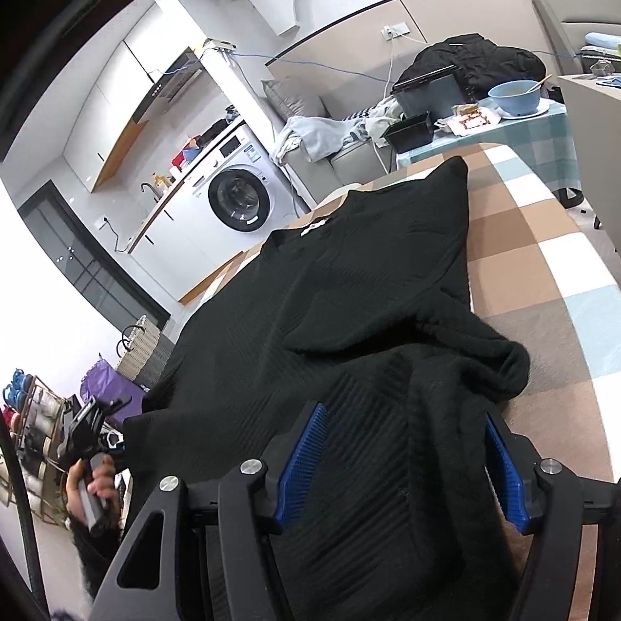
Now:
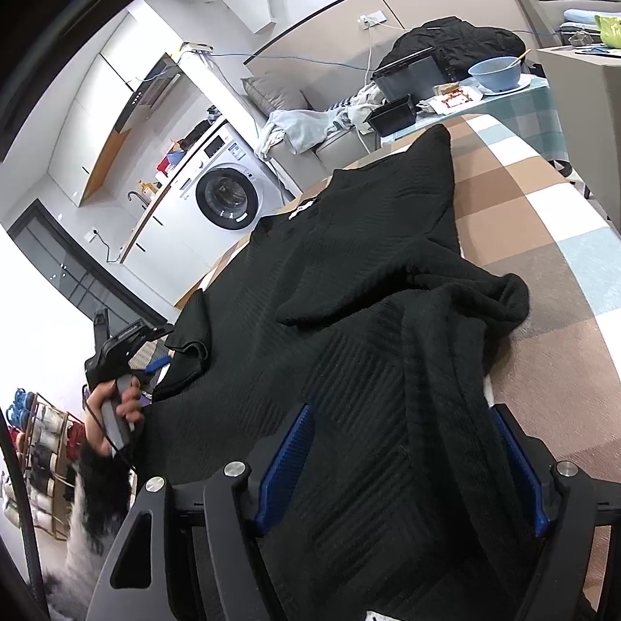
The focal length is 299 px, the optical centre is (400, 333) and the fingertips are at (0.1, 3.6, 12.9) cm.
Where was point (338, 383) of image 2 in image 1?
[343, 422]
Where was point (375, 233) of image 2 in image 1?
[387, 269]
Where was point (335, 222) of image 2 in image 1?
[346, 249]
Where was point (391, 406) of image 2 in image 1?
[393, 449]
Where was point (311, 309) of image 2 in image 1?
[319, 341]
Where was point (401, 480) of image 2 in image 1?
[397, 518]
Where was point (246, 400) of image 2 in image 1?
[250, 426]
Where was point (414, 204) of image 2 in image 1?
[426, 243]
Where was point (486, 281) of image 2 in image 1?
[490, 341]
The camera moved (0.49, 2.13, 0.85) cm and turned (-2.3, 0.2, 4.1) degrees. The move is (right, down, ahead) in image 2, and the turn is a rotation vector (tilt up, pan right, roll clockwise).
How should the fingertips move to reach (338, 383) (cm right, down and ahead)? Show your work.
Match in image 1: (343, 422)
Lens distortion: too large to triangulate
Depth by eye ≈ 17.4 cm
Right of the camera = (x - centre x) × depth / focal length = (338 - 400) × 17.4 / 299 = -3.6 cm
Down from the camera = (y - centre y) × depth / focal length = (383 - 333) × 17.4 / 299 = 2.9 cm
Offset = (right, down, depth) - fingertips = (-3.6, 2.9, 17.4) - (0.1, 3.6, 12.9) = (-3.7, -0.7, 4.5) cm
Would closing now pinch that exact spot? no
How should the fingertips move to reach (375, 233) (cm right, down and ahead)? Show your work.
Match in image 1: (387, 269)
Lens distortion: too large to triangulate
Depth by eye ≈ 25.5 cm
Right of the camera ≈ -2.2 cm
Down from the camera ≈ -8.9 cm
Offset = (right, down, depth) - fingertips = (-2.2, -8.9, 25.5) - (0.1, 3.6, 12.9) = (-2.3, -12.5, 12.6) cm
Would closing now pinch that exact spot? no
